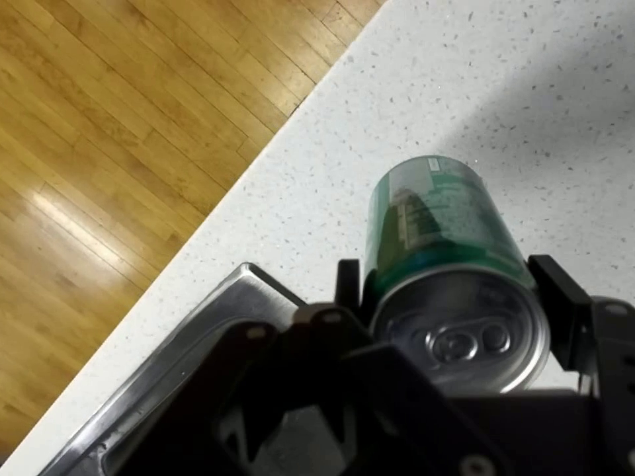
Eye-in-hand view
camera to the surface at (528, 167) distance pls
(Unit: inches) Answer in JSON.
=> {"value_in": 11.2}
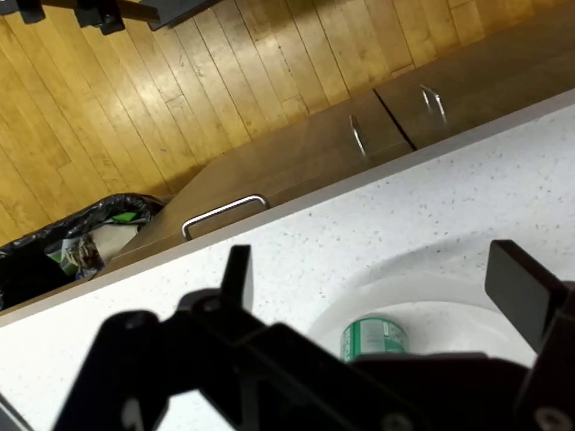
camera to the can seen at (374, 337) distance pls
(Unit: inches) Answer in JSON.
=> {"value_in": 13.7}
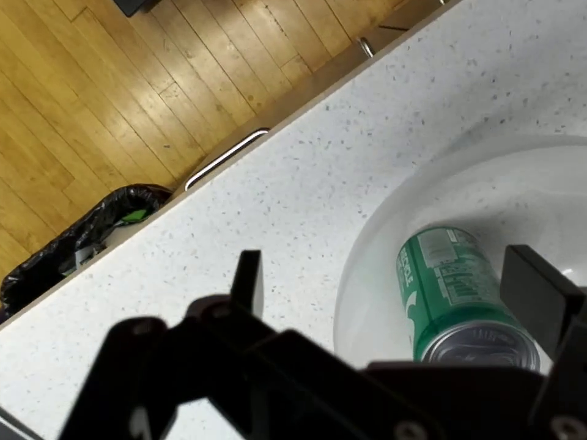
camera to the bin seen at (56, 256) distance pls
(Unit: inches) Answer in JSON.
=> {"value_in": 29.7}
